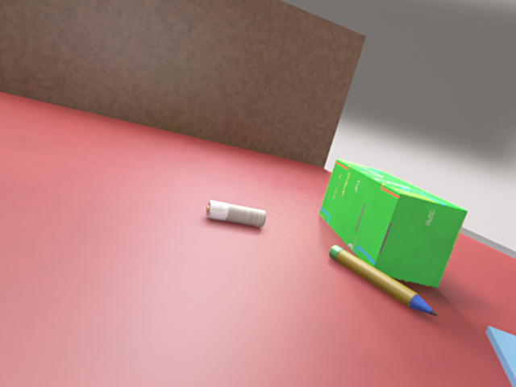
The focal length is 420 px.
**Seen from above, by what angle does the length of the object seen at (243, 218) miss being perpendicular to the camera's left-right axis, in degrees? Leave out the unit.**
68

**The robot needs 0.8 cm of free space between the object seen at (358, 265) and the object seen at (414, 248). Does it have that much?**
Yes.

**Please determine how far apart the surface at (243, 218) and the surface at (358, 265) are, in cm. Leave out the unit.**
10.2

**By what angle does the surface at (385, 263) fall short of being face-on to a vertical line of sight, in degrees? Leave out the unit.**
90

